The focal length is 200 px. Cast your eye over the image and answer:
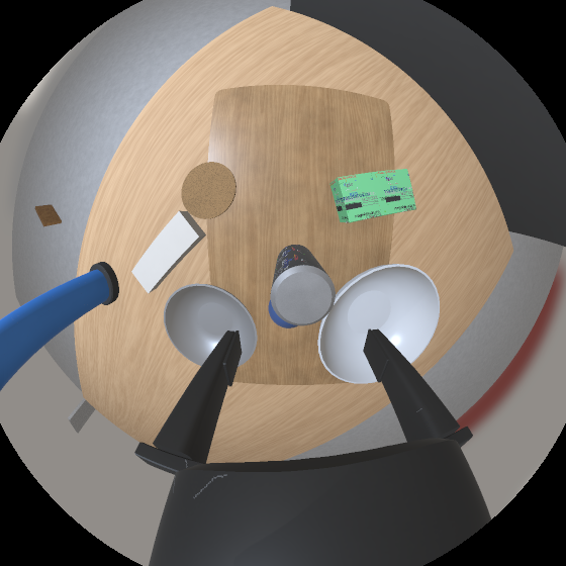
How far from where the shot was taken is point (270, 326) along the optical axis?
315mm

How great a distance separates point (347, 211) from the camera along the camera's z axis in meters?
0.21

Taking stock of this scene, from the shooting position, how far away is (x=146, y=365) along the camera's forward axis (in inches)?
14.22

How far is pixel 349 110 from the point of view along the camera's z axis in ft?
0.67

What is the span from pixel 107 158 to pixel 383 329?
6.398 ft

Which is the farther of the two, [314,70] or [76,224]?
[76,224]

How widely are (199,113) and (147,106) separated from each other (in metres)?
0.13

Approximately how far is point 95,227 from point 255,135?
0.36 metres

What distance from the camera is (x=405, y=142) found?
8.42 inches

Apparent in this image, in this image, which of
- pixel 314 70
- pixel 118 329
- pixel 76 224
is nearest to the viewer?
pixel 314 70

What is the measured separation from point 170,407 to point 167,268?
0.43 m

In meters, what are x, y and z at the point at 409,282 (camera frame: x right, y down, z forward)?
(0.193, -0.001, 0.256)

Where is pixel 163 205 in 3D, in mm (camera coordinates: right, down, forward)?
(-188, -122, 253)

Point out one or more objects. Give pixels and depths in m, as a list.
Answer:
- coaster (208,190): 0.243 m
- box (372,194): 0.206 m
- can (301,287): 0.150 m
- block (168,250): 0.250 m
- bowl (382,308): 0.299 m

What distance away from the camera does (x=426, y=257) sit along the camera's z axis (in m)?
0.27

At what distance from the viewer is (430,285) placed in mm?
224

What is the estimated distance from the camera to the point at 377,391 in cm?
37.5

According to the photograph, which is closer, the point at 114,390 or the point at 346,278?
the point at 346,278
